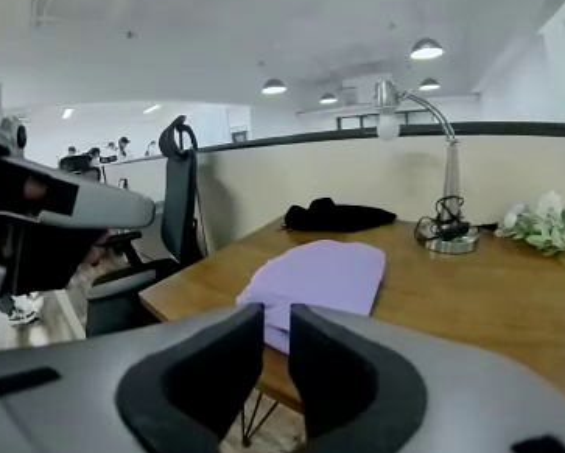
1. Find the real distance, not the image one, between the surface at (246, 218) and the surface at (288, 14).
(a) 21.0 feet
(b) 12.3 feet
b
2. Along the camera's optical axis, how much farther is the surface at (288, 14) than the surface at (187, 165)?
(a) 6.7 feet
(b) 4.2 feet
a
3. Depth reading at the surface at (265, 13)?
(a) 9.1 feet
(b) 13.9 feet
(c) 3.9 feet
(d) 6.0 feet
a
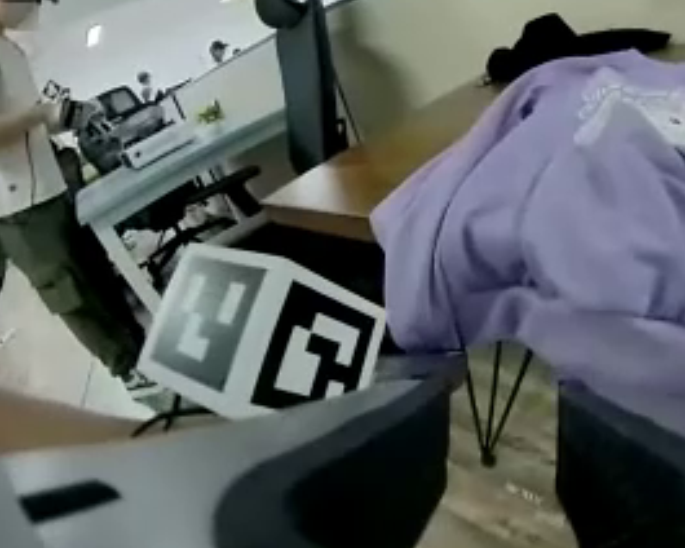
4. Find the real distance, not the image one, between the surface at (401, 332) and the surface at (554, 122).
(a) 0.7 feet
(b) 1.5 feet
(c) 0.1 feet
(d) 0.3 feet
a
5. Along the camera's optical axis, how much farther is the surface at (404, 78) than the surface at (471, 52)?
(a) 0.7 feet
(b) 2.9 feet
(c) 6.0 feet
(d) 1.4 feet
a
6. Depth reading at the surface at (647, 414)?
(a) 0.3 feet
(b) 0.5 feet
(c) 0.2 feet
c
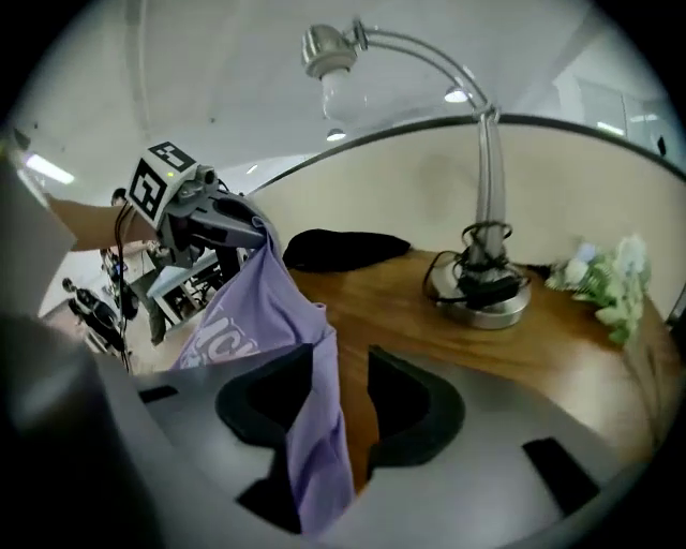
7. Find the real distance, not the image one, between the surface at (406, 323) and the surface at (204, 267).
(a) 28.5 feet
(b) 8.1 feet
(c) 15.2 feet
(d) 4.3 feet
d
8. Depth reading at the surface at (456, 134)?
(a) 0.4 feet
(b) 0.3 feet
(c) 0.2 feet
(d) 0.6 feet
d
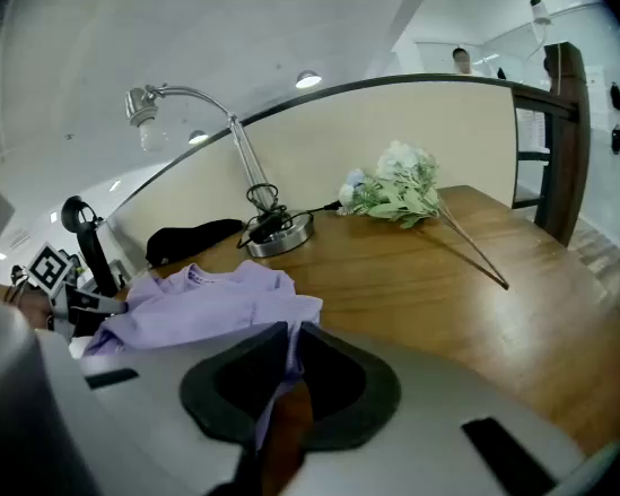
9. Find the real distance, not the image one, between the surface at (364, 185) and the surface at (385, 109).
(a) 0.6 feet
(b) 0.3 feet
a
10. Depth reading at the surface at (436, 219)?
(a) 0.5 feet
(b) 1.5 feet
(c) 0.3 feet
(d) 0.8 feet
d
